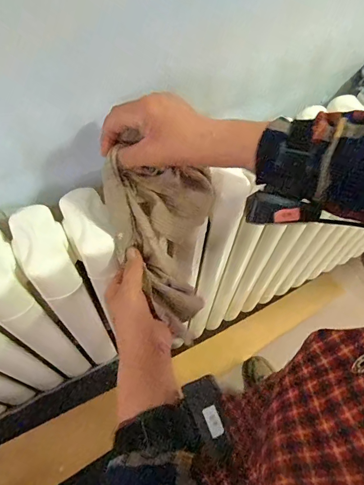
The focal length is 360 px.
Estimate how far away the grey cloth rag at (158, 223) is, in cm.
40.6
